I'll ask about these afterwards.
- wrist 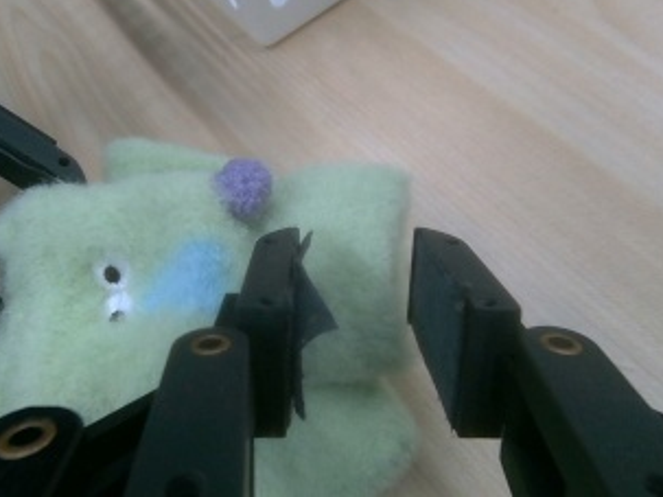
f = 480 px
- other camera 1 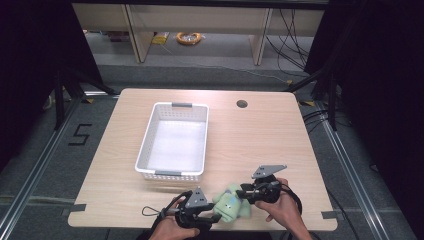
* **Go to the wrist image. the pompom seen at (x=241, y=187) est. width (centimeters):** 1.1
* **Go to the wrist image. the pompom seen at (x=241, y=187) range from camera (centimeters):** 9.5
